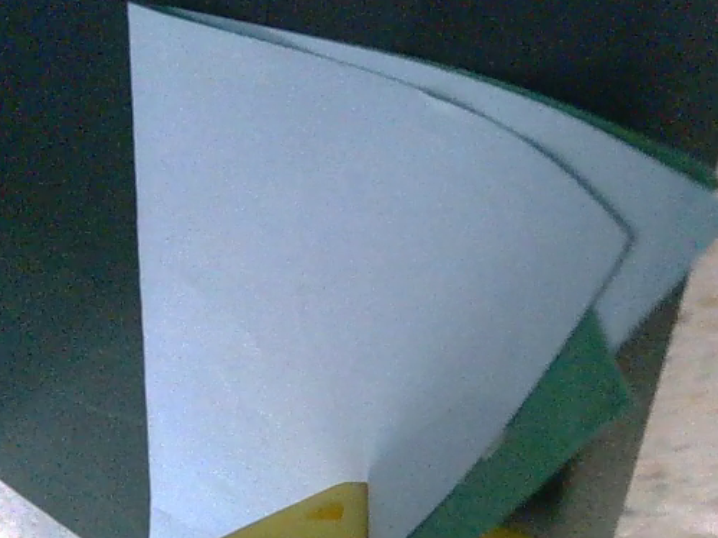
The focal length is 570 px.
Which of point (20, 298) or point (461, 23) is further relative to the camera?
point (20, 298)

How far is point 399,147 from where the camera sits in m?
0.07

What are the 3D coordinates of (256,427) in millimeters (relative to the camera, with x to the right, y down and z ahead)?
(-18, 28, 99)

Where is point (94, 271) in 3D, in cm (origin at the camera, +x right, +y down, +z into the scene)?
(-5.0, 0.0, 10.7)

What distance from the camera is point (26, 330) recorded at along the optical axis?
128mm

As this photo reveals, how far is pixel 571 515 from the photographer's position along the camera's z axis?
79 millimetres

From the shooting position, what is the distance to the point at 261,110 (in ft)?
0.25

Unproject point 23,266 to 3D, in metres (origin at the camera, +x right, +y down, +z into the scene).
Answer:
(-0.071, 0.000, 0.119)

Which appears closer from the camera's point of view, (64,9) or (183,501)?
(64,9)

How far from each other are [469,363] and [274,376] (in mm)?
35

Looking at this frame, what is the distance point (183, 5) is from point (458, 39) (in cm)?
3.9

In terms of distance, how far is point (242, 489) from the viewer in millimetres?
107

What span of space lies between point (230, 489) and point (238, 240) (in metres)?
0.05

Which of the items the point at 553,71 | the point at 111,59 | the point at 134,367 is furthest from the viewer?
the point at 134,367

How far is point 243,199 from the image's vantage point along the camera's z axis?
0.272 feet

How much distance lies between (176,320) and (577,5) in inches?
3.04

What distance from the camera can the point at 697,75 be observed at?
2.17 inches

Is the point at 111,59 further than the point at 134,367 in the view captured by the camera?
No

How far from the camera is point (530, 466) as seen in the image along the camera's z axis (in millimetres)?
68

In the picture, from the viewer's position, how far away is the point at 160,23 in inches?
3.16

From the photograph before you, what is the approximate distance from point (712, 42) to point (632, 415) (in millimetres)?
43

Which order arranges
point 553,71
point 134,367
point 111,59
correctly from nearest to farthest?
point 553,71 → point 111,59 → point 134,367
